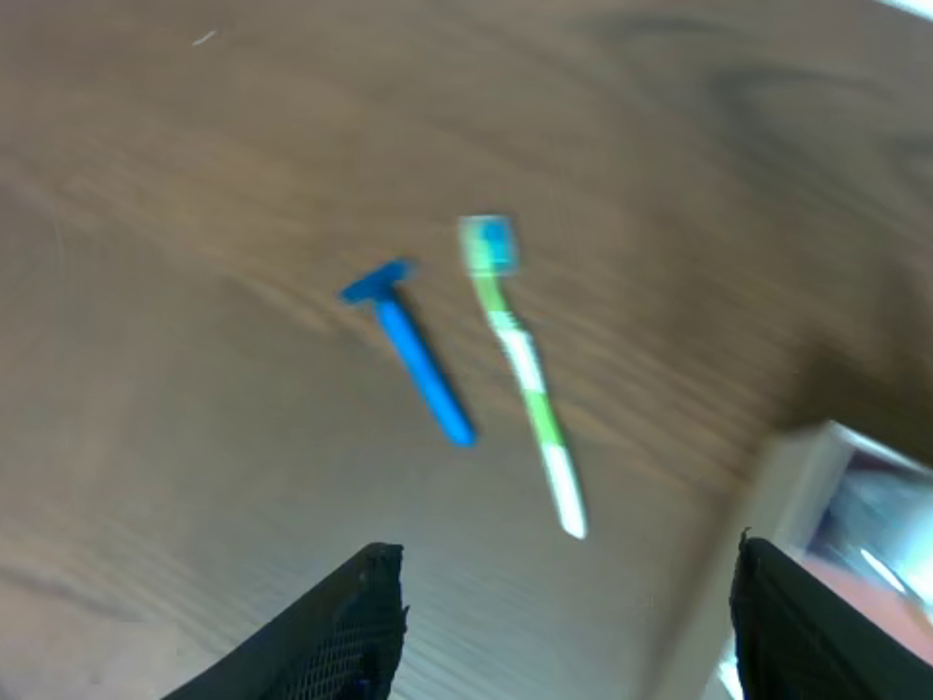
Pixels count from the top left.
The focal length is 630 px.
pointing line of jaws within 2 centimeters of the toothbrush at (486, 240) no
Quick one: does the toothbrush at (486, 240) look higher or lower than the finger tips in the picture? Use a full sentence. The toothbrush at (486, 240) is higher in the picture.
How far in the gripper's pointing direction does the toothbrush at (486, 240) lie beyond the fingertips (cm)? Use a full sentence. Projected onto the approach axis, the distance from the fingertips to the toothbrush at (486, 240) comes to 30.1 centimeters.
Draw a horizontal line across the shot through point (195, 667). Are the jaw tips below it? No.
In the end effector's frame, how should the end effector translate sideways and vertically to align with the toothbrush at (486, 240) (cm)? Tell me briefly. You'd move 4.1 centimeters to the left and 3.5 centimeters down.
